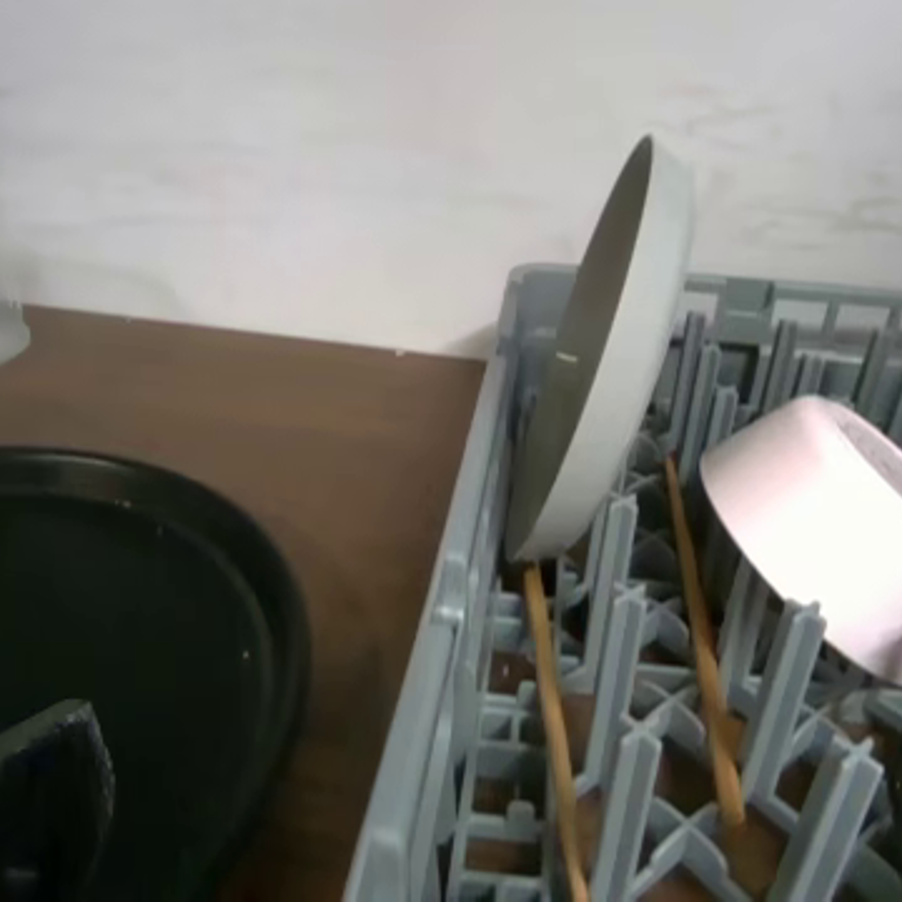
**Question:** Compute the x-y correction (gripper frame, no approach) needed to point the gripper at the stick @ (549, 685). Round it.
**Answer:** right by 0.02 m and down by 0.14 m

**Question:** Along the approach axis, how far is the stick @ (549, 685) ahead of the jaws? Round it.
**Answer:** 0.17 m

